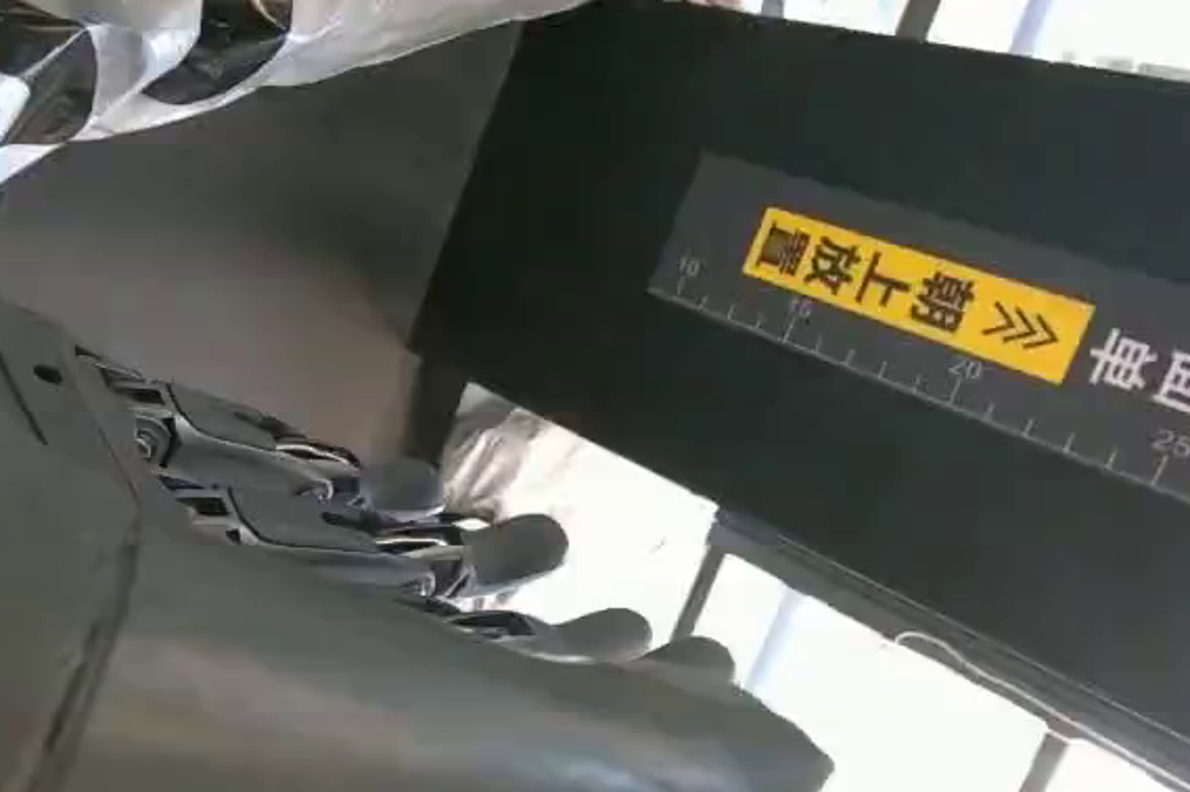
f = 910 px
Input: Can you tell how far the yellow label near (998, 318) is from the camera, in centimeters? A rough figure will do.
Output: Roughly 23 cm.
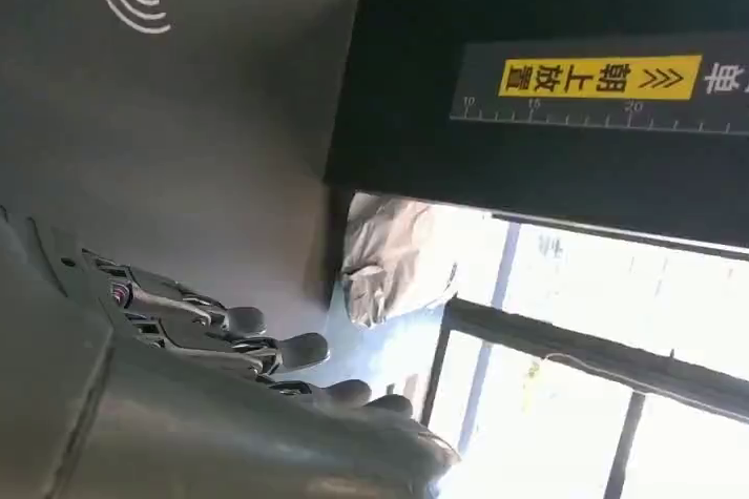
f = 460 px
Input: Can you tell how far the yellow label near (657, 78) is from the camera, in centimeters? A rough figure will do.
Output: Roughly 23 cm.
